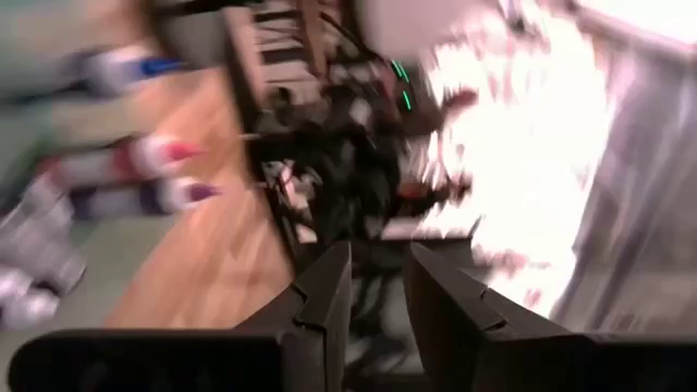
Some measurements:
1. how much left or right till im lined up with the bottle at (x=163, y=196)
Left 155 millimeters
2. In gripper-forward terms, how far away is the bottle at (x=163, y=196) from the tips?
About 157 millimeters
